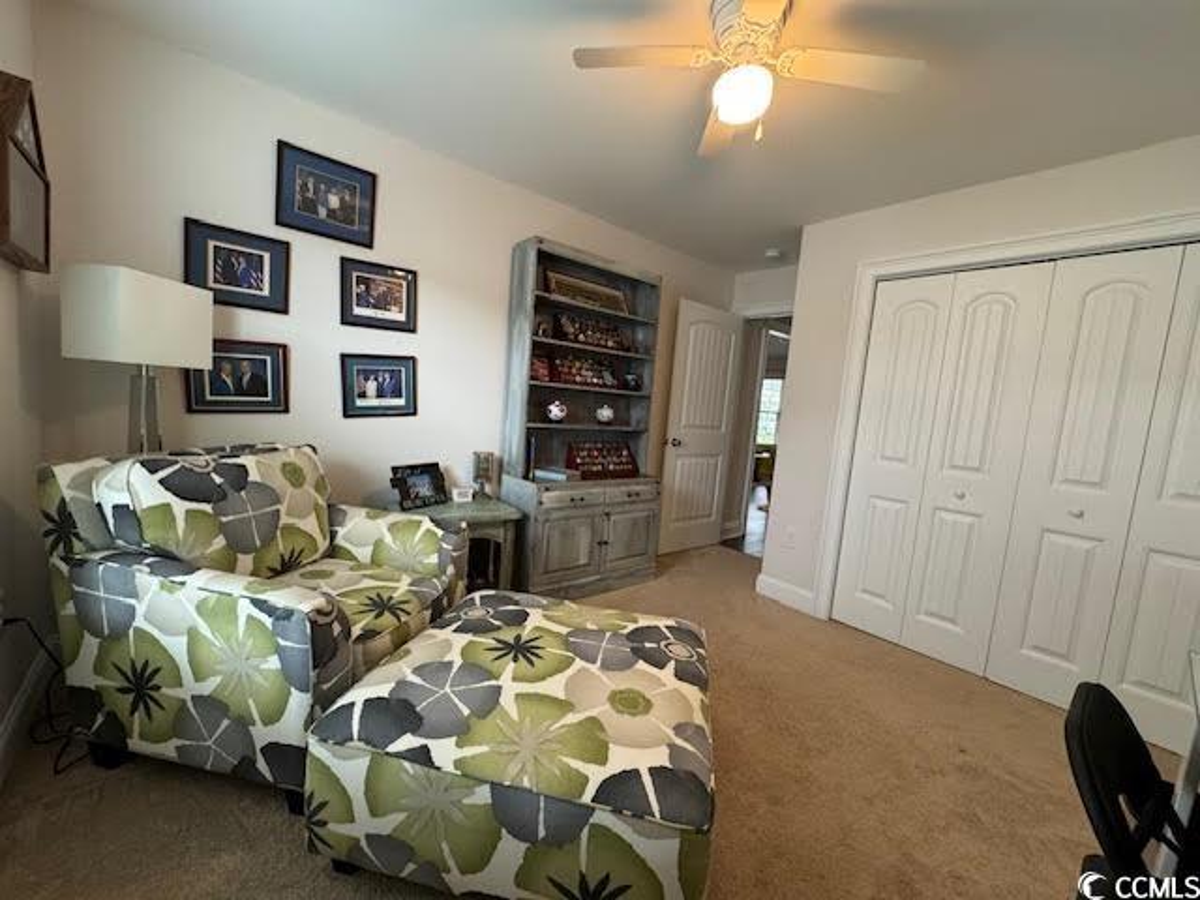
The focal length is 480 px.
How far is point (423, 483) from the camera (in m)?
2.473
